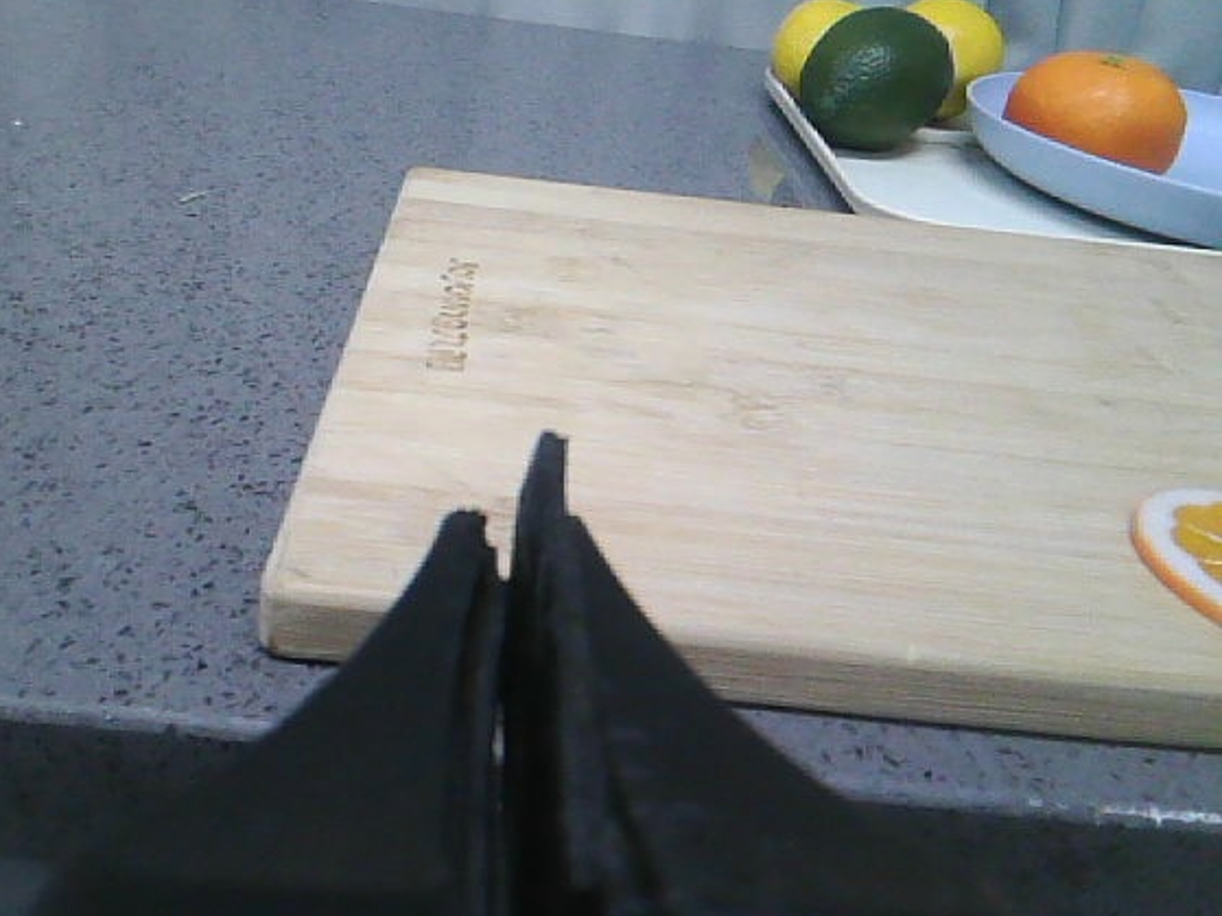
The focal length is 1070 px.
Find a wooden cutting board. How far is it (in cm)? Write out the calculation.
Location: (868, 440)
Endpoints: (324, 409), (1148, 493)
Apparent size = √((1148 - 324)² + (493 - 409)²) = 828 px
Actual size ≈ 19.6 cm
Distance from the camera = focal length · actual size / apparent size = 1070 · 19.6 / 828 = 25.3 cm
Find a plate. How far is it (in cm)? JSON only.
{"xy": [1175, 204], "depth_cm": 43.5}
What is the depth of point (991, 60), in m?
0.576
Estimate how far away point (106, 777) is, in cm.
18.9
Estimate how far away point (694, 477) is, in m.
0.241
